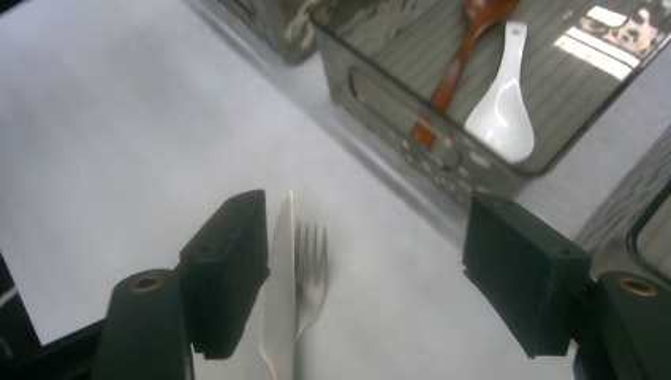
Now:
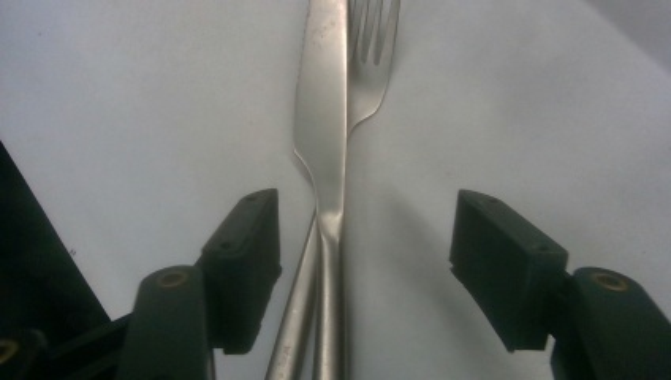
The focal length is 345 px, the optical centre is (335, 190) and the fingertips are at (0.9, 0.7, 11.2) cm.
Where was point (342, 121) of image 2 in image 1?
[291, 321]
